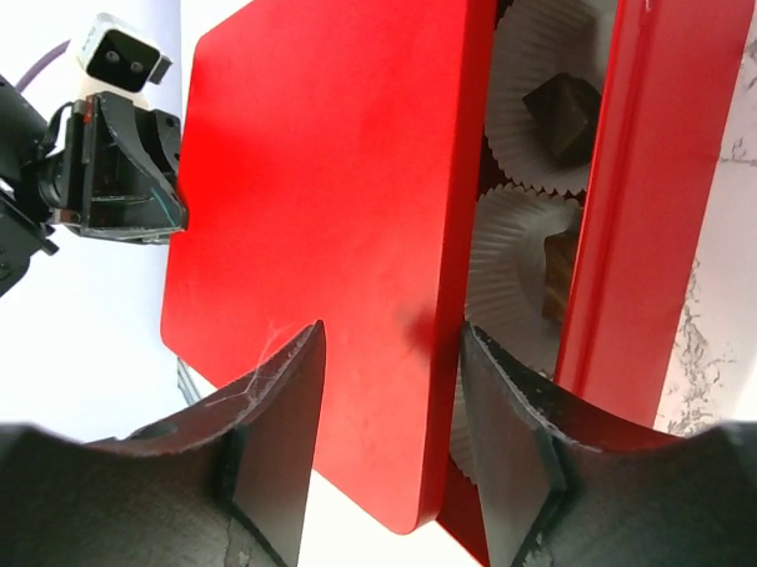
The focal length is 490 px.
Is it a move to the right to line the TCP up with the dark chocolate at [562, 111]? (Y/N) Y
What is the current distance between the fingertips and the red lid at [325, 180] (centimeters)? Roughly 6.8 centimeters
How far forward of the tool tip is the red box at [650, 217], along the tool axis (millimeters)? Roughly 19 millimeters
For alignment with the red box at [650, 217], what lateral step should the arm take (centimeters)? Right: 7.4 centimeters
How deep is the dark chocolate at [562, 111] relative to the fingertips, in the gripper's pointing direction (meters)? Roughly 0.067 meters
